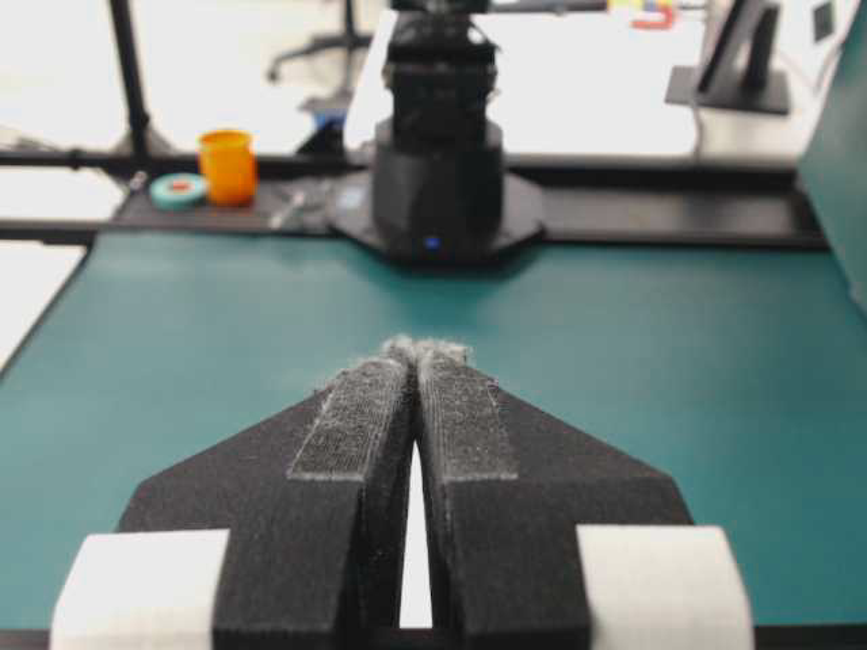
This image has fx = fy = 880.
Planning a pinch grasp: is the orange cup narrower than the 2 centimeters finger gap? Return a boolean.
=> false
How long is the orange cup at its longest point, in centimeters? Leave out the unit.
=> 7.8
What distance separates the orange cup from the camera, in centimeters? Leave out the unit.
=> 84.4
